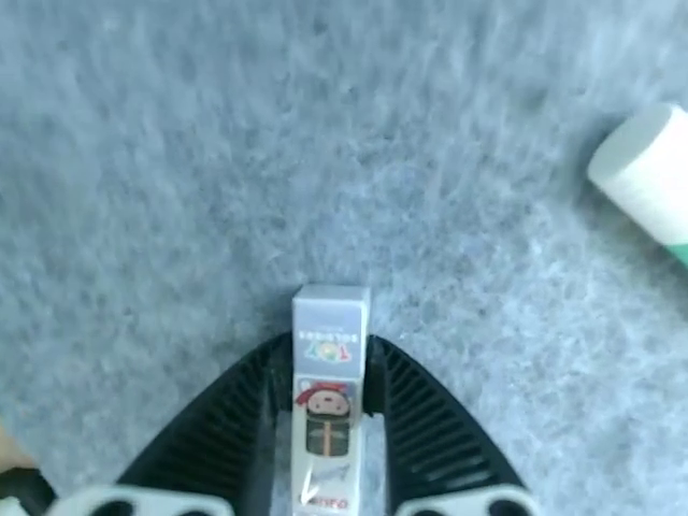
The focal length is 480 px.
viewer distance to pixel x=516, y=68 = 104 millimeters.
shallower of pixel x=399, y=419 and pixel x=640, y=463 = Pixel x=399, y=419.
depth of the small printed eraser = 105 millimeters.
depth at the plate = No plate in view.
